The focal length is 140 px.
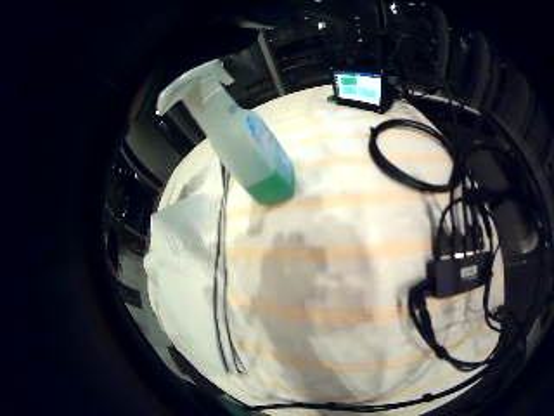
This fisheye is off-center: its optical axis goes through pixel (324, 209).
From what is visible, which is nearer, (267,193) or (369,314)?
(369,314)

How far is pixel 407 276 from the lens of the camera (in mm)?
128

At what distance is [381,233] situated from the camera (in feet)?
0.504

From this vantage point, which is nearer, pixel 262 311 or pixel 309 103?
pixel 262 311

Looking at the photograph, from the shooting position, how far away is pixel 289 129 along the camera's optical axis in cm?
26.5

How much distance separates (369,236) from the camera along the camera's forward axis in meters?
0.154

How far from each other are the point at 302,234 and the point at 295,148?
0.511 ft

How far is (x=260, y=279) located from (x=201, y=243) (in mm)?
131

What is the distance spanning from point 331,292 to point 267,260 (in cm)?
8.5

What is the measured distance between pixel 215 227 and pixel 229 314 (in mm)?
137

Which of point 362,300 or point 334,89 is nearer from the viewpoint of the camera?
point 362,300

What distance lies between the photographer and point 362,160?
0.652 feet

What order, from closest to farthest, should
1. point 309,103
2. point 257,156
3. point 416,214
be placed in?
point 257,156
point 416,214
point 309,103

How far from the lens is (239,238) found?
0.580 feet

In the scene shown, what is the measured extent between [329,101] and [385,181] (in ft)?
0.904

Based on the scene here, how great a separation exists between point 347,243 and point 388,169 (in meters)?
0.107

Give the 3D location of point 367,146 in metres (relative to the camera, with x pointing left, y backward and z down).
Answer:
(-0.070, -0.209, -0.102)

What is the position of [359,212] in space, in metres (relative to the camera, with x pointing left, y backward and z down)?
(-0.041, -0.168, 0.003)

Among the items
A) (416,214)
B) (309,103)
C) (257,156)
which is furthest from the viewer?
(309,103)

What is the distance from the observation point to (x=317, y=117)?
0.882ft

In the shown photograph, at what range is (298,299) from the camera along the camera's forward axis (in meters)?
0.136

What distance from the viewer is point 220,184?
0.229 m

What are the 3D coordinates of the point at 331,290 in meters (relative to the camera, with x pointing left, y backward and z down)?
(-0.007, -0.136, 0.086)
